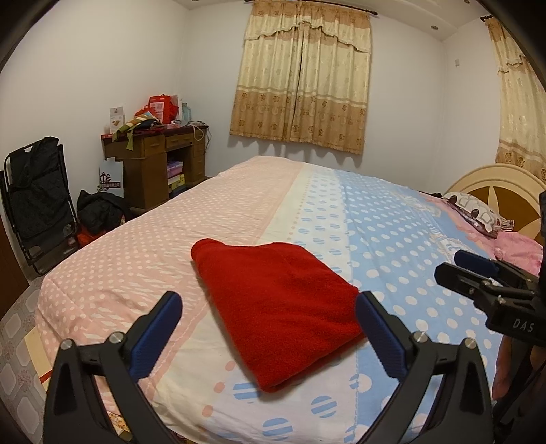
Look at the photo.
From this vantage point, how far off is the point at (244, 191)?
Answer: 0.8 meters
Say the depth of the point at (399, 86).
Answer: 1.6 meters
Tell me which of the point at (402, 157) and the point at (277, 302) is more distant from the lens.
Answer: the point at (402, 157)
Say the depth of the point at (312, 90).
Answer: 1.8 meters
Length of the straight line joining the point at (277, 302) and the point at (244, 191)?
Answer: 0.6 meters
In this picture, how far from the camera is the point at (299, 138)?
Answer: 2.1 meters
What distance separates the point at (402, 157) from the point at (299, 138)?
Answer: 1.2 meters
